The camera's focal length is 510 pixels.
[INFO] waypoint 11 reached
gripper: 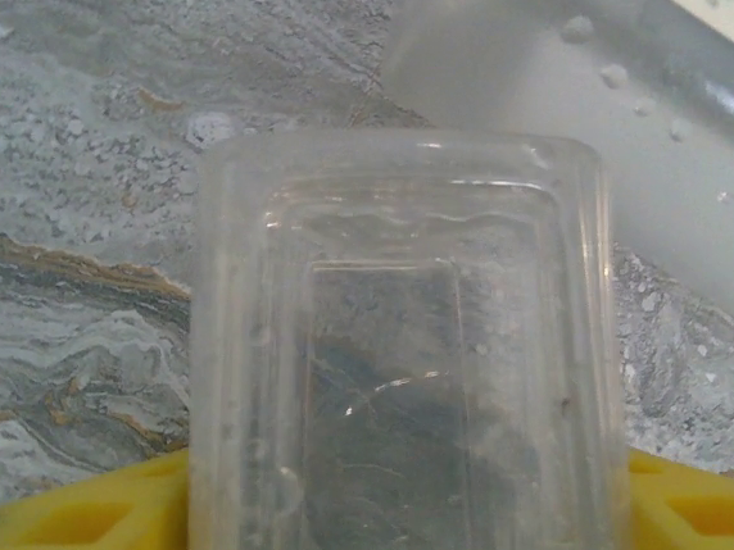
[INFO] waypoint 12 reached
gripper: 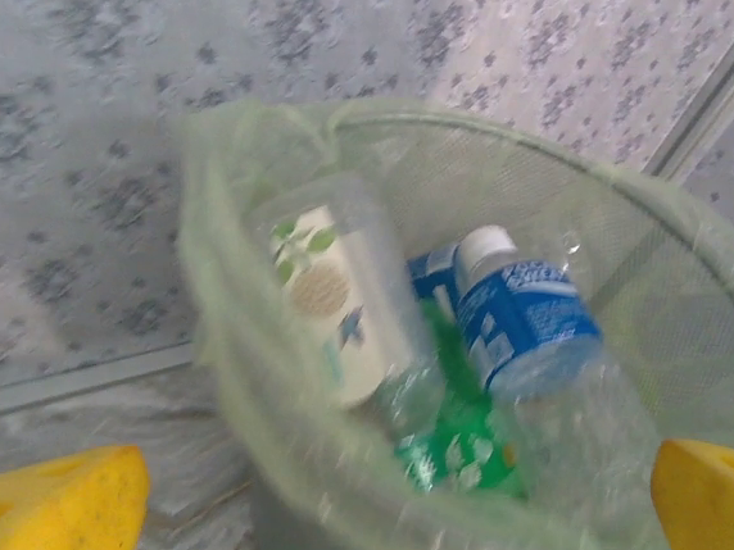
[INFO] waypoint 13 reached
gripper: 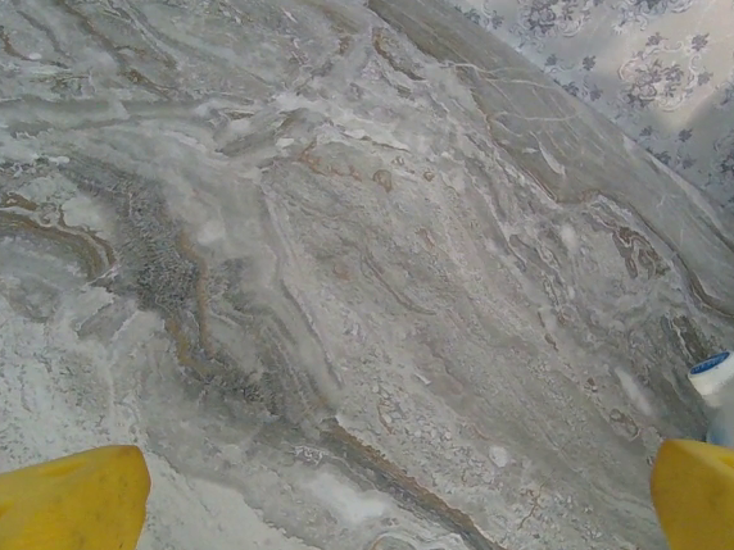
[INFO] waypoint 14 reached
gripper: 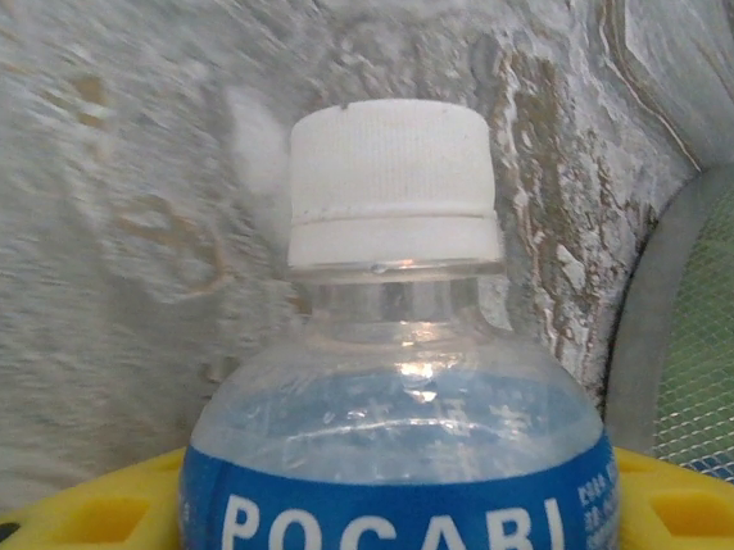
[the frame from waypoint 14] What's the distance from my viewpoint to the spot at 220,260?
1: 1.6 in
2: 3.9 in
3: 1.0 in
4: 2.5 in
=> 2: 3.9 in
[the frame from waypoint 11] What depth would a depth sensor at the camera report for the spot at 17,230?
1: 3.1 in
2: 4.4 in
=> 2: 4.4 in
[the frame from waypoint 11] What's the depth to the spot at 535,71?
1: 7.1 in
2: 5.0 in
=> 2: 5.0 in
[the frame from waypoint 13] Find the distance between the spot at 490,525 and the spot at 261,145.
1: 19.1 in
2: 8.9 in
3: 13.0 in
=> 2: 8.9 in
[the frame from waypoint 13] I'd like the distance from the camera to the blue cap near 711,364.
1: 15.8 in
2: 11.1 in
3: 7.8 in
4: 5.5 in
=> 2: 11.1 in
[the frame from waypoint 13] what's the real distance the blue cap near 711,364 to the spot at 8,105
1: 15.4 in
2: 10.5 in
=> 1: 15.4 in
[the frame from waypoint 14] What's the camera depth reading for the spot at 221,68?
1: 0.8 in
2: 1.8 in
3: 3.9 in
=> 3: 3.9 in
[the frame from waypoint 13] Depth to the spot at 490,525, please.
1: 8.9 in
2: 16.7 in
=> 1: 8.9 in
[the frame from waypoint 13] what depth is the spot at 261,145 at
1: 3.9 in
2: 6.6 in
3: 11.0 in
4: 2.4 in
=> 3: 11.0 in
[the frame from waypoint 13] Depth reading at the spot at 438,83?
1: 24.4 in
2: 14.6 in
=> 2: 14.6 in
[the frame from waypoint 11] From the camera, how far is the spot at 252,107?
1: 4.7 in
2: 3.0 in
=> 1: 4.7 in
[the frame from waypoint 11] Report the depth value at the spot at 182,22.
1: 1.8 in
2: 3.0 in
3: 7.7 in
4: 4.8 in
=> 4: 4.8 in
